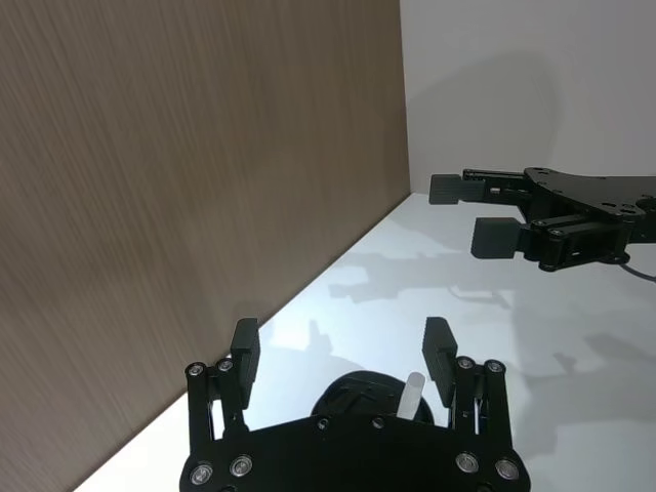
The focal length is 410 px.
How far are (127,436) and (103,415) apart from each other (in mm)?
44

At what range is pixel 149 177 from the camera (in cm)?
37.4

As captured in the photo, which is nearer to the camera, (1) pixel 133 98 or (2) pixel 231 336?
(1) pixel 133 98

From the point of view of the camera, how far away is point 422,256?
647 mm

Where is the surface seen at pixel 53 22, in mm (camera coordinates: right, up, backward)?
(-198, 164, -289)

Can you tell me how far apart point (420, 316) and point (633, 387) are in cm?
23.0

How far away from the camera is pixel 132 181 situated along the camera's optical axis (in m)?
0.362

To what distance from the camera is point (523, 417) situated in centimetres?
38.3

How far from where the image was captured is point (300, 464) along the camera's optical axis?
123 mm

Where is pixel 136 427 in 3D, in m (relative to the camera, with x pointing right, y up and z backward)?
(-0.200, -0.189, -0.421)

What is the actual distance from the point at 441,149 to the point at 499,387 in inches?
26.62

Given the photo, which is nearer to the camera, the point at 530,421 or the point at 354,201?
the point at 530,421

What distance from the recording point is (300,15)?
19.29 inches

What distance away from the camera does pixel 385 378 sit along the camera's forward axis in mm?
302

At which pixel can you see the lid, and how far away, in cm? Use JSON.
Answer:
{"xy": [355, 399], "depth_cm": 29.2}

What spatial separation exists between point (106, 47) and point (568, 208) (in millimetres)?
352

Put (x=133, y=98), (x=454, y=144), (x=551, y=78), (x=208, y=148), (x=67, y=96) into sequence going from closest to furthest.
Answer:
(x=67, y=96)
(x=133, y=98)
(x=208, y=148)
(x=551, y=78)
(x=454, y=144)

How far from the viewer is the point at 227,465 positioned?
124 millimetres
